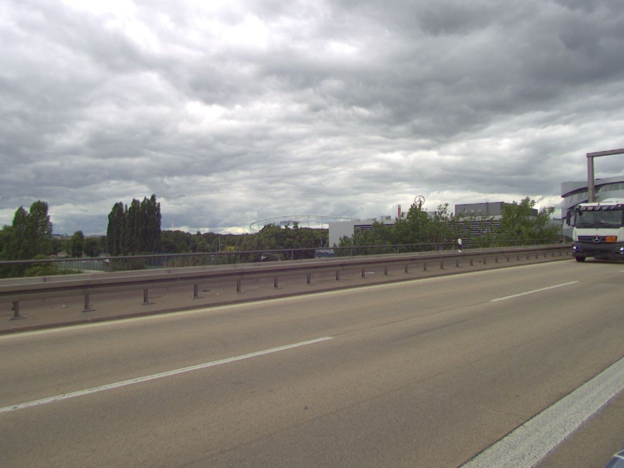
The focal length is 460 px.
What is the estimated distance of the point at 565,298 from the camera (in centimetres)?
1131

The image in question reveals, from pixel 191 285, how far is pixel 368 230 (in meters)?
28.6

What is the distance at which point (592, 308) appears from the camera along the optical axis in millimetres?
9925

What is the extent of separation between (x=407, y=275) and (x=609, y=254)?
14.3 metres

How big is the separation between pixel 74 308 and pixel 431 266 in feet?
47.6

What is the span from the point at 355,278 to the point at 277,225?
43.8m

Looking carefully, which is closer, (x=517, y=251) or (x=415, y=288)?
(x=415, y=288)

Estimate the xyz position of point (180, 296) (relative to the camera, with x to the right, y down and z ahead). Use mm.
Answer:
(-3224, 1469, 11014)

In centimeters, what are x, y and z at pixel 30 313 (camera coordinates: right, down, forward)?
(-551, 150, 849)

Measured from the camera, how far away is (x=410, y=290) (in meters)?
12.9

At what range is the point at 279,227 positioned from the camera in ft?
196

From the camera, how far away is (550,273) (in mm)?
17773

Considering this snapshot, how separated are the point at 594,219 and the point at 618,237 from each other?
130cm

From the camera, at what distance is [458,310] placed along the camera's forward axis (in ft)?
31.6

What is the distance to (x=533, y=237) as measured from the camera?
105 feet

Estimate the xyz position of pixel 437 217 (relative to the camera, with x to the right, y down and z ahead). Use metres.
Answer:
(9.89, -1.25, 38.52)

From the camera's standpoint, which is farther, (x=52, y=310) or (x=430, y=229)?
(x=430, y=229)

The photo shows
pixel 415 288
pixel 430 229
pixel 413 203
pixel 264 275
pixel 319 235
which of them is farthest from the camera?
pixel 319 235

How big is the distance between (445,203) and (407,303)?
1137 inches

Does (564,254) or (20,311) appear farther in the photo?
(564,254)

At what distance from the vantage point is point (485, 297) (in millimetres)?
11437

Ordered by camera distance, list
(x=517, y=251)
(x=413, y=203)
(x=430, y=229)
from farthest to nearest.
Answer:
(x=413, y=203) > (x=430, y=229) > (x=517, y=251)

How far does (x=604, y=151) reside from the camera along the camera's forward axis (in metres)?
38.4
